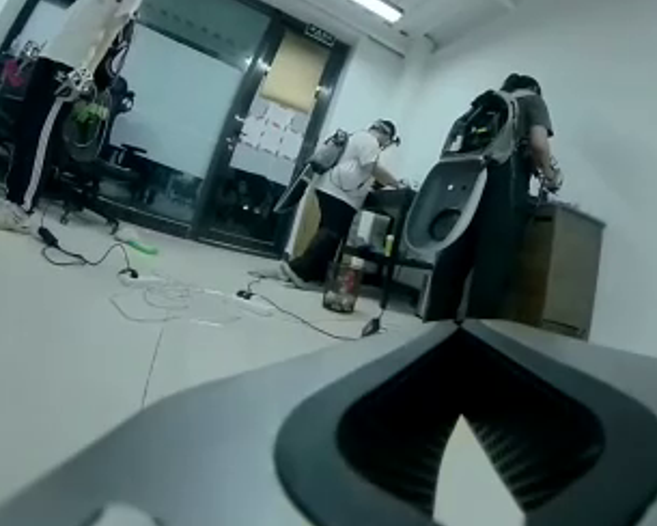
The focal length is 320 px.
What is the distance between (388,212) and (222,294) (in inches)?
53.12

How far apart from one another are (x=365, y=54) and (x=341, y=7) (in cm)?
60.2

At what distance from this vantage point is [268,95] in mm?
3222

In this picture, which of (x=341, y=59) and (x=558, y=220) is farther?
(x=341, y=59)

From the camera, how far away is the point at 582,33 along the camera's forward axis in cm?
127.9

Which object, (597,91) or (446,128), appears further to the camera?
(446,128)

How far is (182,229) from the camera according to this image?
318.6 centimetres

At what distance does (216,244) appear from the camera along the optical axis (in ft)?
10.890

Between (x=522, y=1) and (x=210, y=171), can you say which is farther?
(x=210, y=171)

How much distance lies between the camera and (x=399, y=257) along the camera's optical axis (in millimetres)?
2259

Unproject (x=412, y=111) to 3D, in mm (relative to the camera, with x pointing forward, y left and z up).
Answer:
(3173, -844, 1628)

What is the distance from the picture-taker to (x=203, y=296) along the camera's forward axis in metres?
1.585

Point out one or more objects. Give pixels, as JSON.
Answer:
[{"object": "person", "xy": [85, 24]}]

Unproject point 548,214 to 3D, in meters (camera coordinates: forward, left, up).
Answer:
(1.113, -0.880, 0.159)

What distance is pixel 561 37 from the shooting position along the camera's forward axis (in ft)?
4.742

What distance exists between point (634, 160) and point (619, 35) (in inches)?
33.98

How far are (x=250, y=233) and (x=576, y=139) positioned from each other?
301.6 cm

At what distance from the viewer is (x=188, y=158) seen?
314.2 cm
